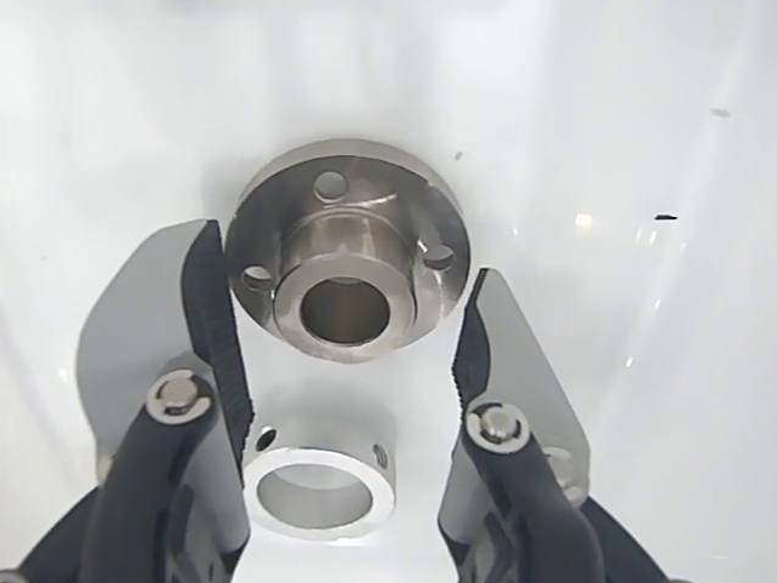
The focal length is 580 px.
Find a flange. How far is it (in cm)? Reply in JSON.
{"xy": [346, 244], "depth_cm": 11.7}
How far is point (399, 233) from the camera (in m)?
0.121
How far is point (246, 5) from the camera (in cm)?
11.1
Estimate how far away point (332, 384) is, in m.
0.169
